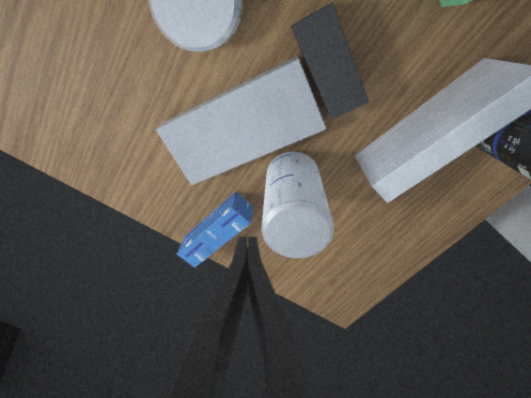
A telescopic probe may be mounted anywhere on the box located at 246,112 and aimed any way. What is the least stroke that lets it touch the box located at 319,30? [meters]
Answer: 0.005
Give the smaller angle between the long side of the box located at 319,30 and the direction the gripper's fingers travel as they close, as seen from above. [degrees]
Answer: 63
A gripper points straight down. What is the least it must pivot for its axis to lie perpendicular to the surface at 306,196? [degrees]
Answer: 90
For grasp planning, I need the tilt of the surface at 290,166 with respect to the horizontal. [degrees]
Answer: 90
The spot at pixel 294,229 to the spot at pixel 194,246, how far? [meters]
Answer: 0.178
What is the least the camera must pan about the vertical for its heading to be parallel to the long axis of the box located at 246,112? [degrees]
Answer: 61
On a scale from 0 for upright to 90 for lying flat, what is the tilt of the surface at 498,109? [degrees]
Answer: 90
